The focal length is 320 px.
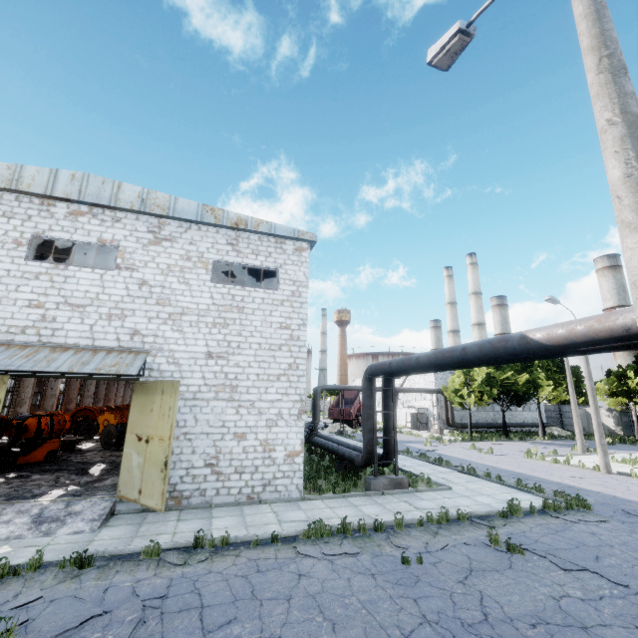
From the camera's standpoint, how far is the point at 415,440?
3222cm

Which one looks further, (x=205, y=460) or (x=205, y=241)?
(x=205, y=241)

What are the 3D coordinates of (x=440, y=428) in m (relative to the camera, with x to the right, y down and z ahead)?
(14.42, 12.99, 37.97)

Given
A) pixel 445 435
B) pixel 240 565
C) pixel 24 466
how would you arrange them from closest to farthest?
1. pixel 240 565
2. pixel 24 466
3. pixel 445 435

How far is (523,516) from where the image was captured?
10875 millimetres

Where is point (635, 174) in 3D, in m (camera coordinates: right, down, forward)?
(2.83, -1.29, 2.85)

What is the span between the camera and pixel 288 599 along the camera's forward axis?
6117 mm

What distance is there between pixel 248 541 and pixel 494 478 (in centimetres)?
1303

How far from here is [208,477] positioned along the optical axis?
464 inches

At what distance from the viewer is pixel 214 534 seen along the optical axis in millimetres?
8805

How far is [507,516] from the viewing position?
1062cm

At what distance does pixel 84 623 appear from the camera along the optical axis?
5367 mm

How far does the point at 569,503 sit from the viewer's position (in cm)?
1166

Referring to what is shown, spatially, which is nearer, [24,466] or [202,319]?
[202,319]

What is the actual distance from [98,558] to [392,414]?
11.3 metres

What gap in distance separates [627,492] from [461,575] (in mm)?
12822

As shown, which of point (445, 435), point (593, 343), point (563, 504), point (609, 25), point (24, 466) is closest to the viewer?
point (609, 25)

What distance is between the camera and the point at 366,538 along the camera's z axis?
8891mm

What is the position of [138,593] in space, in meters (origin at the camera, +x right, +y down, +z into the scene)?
(-3.49, 5.29, 6.15)

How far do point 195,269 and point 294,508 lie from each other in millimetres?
9978

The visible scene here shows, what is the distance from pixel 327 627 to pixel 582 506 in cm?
1165

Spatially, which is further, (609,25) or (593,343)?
(593,343)

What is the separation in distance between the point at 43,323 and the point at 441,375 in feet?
134
